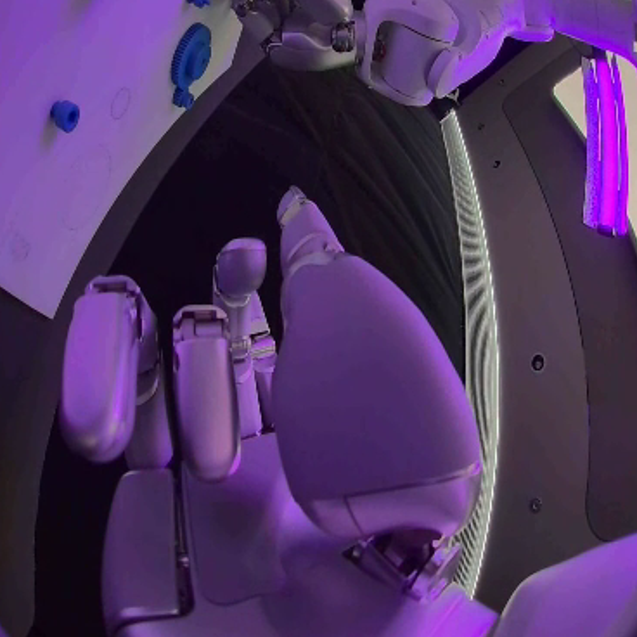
Question: Find the depth of the point at (281, 184). In millimeters, please. No need to be exact.
Answer: 637 mm

Question: Check if the point at (367, 196) is closer to camera than the point at (485, 385).
Answer: Yes

Question: Work out how far the point at (378, 179) is from the camera's viewpoint. In millimeters, please. No need to be exact.
Answer: 999 mm

Question: Would you say the point at (476, 193) sits under 700 mm away from the camera?
Answer: No

